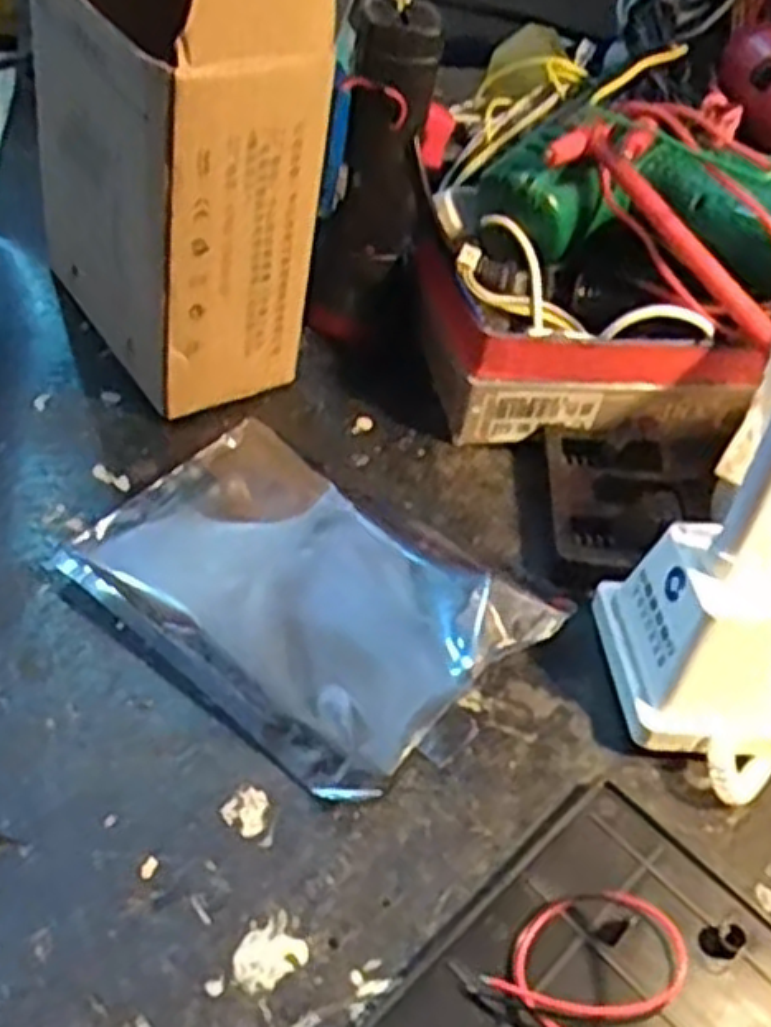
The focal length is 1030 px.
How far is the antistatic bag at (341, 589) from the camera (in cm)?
31.4
